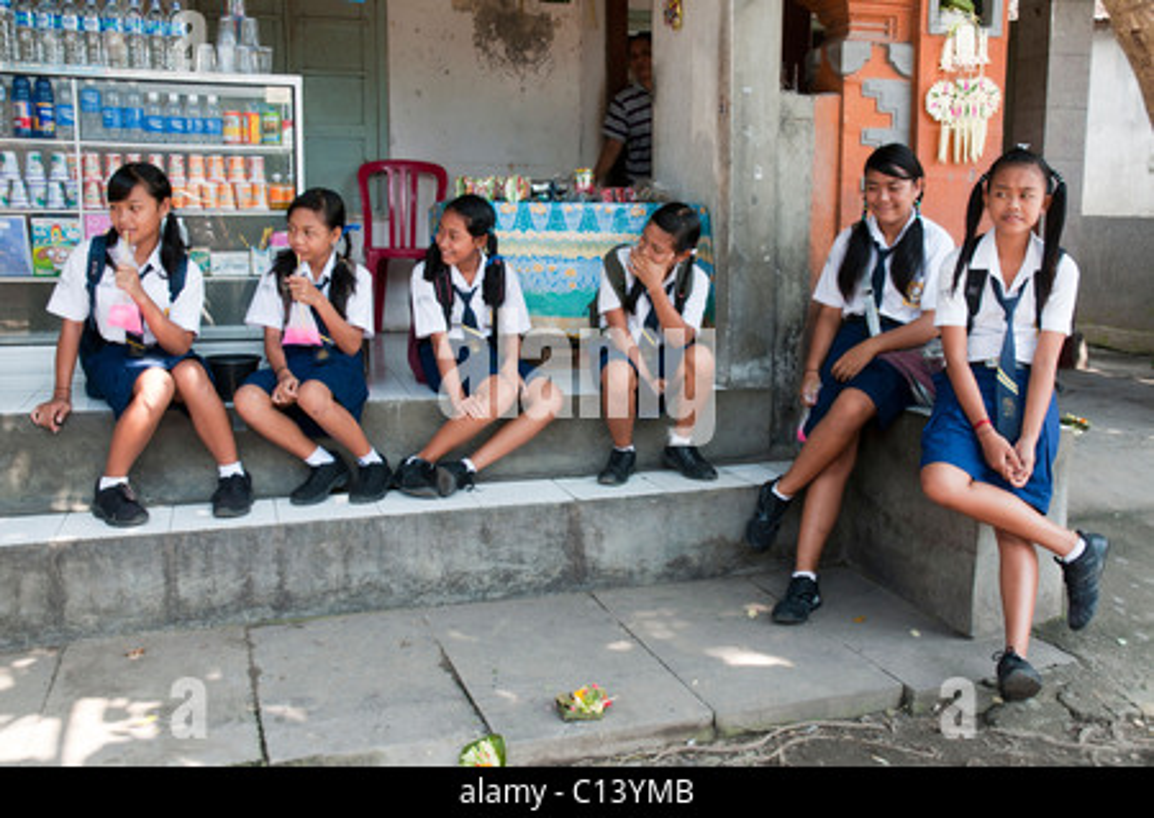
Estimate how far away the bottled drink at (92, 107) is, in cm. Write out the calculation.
Edges: (90, 82), (92, 139)
Real size ≈ 28.5 cm
Apparent size = sqrt((92 - 90)^2 + (139 - 82)^2) = 57 px
Focal length ≈ 1080 px
Distance = focal length * real size / apparent size = 1080 * 28.5 / 57 = 540.0 cm
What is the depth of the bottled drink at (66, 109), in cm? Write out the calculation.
Edges: (64, 79), (66, 139)
Real size ≈ 30.1 cm
Apparent size = sqrt((66 - 64)^2 + (139 - 79)^2) = 60 px
Distance = focal length * real size / apparent size = 1080 * 30.1 / 60 = 541.8 cm
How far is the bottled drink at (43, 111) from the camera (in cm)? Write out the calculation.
Edges: (44, 76), (44, 137)
Real size ≈ 30.2 cm
Apparent size = 137 - 76 = 61 px
Distance = focal length * real size / apparent size = 1080 * 30.2 / 61 = 534.7 cm
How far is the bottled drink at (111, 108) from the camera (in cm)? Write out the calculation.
Edges: (112, 83), (112, 139)
Real size ≈ 28.3 cm
Apparent size = 139 - 83 = 56 px
Distance = focal length * real size / apparent size = 1080 * 28.3 / 56 = 545.8 cm
